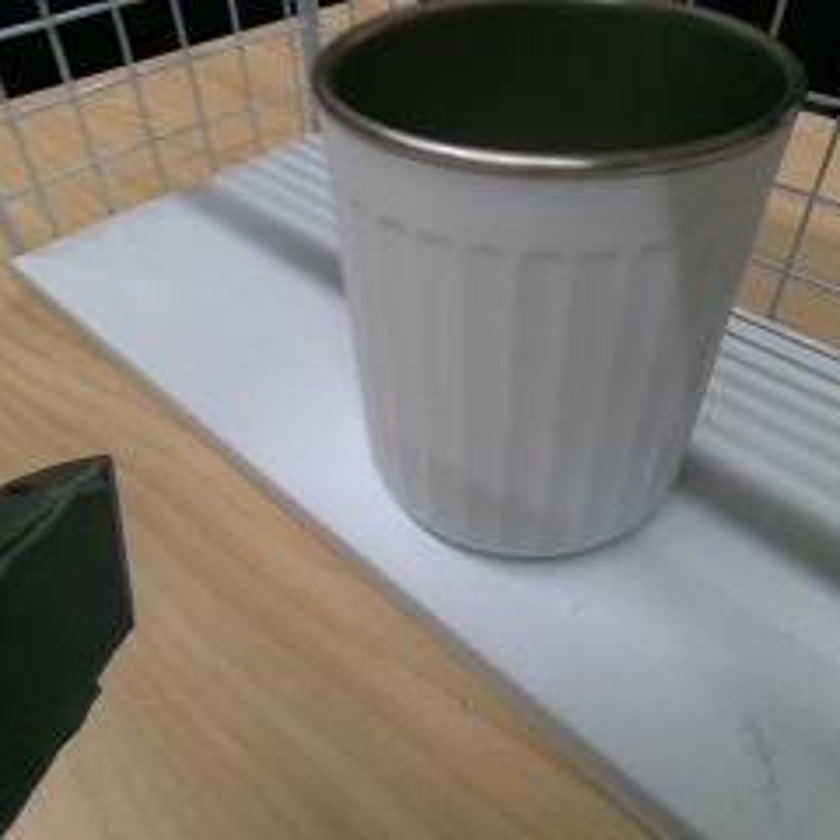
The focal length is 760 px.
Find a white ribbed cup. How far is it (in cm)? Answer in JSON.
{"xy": [551, 278], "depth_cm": 12.7}
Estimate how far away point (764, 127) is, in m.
0.117
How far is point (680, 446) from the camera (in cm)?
17.9
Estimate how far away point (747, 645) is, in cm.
17.1
